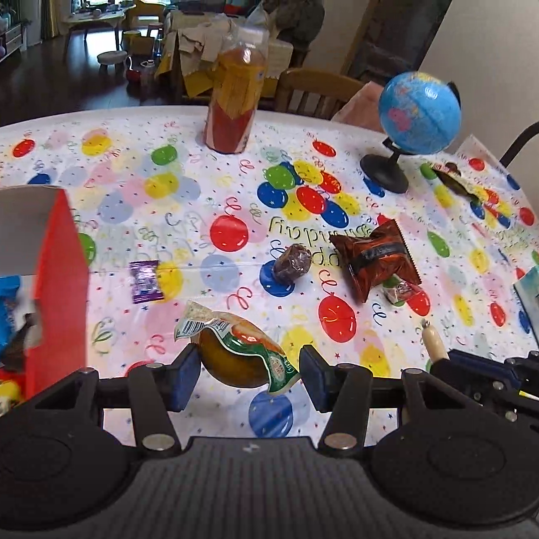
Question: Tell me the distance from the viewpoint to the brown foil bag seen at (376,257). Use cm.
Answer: About 30.5 cm.

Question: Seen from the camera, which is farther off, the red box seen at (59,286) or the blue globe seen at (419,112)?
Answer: The farther one is the blue globe.

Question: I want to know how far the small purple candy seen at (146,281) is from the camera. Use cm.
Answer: 27.2 cm.

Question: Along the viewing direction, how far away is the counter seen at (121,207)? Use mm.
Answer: Close to 324 mm.

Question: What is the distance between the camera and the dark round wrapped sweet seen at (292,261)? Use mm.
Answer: That's 297 mm.

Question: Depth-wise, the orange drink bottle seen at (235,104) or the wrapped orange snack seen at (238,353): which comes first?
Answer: That's the wrapped orange snack.

